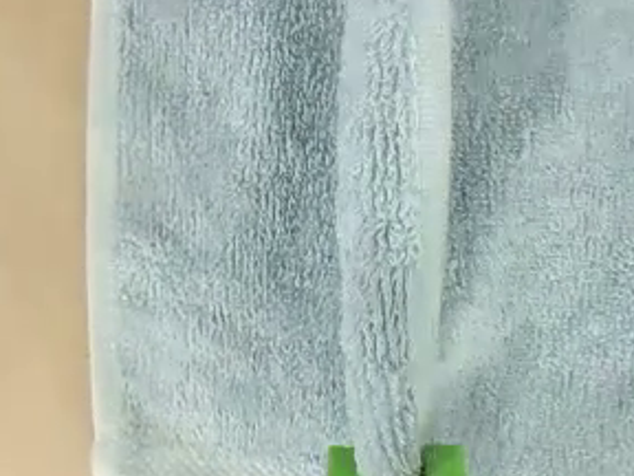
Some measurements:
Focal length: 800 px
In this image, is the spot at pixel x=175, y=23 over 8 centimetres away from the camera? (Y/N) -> Y
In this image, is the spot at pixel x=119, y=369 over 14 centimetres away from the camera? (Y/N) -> Y
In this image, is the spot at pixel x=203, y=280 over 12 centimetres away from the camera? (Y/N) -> Y
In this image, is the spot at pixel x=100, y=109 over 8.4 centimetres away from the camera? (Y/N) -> Y
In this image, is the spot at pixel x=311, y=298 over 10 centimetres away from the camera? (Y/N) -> Y
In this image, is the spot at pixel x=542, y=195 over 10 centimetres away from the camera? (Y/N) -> Y
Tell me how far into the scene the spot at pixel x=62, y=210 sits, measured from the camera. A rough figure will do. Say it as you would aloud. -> nineteen centimetres
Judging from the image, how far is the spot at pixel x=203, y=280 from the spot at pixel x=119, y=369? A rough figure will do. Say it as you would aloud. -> three centimetres
